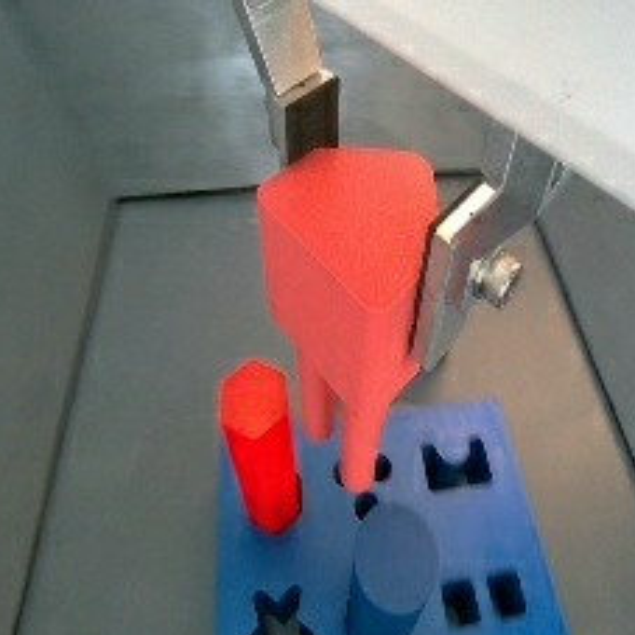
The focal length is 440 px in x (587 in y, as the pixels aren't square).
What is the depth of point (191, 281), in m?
0.493
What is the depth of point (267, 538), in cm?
31.0
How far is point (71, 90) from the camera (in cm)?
52.6
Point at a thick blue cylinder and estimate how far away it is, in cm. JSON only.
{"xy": [395, 572], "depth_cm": 20.2}
